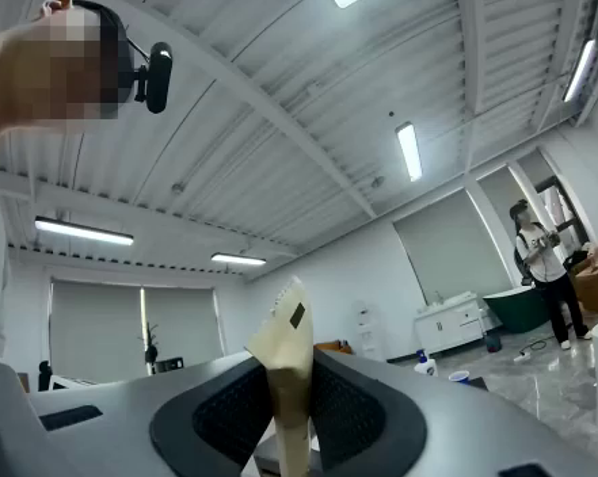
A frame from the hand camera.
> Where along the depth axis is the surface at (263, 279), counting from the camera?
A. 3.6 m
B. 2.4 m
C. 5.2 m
C
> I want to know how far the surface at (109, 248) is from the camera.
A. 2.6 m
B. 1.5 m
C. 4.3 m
A
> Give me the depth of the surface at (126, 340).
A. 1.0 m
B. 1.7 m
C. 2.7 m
C
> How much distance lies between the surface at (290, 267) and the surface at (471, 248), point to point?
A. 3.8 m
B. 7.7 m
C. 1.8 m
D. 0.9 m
A
